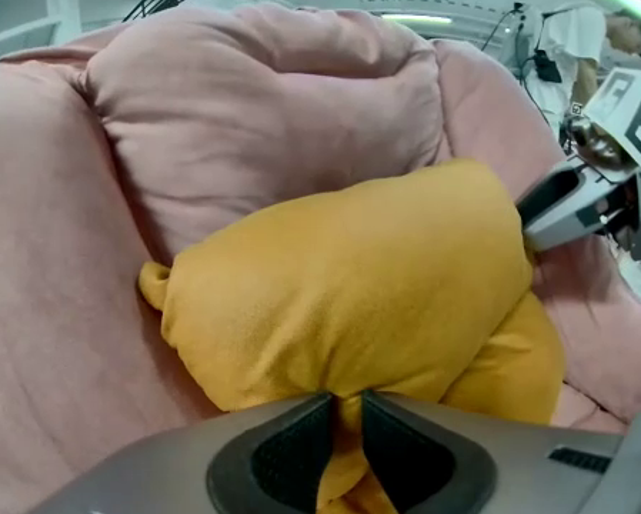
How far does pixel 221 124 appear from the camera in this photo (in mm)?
109

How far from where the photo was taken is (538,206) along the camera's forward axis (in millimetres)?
167

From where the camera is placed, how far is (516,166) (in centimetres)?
21.4

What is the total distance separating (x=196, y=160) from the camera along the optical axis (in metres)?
0.11

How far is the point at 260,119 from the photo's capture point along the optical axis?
0.12 meters

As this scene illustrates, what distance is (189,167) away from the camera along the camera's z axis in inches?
4.38

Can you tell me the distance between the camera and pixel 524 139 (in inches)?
8.01

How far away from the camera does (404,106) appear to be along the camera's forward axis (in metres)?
0.16

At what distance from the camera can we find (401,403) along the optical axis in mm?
74
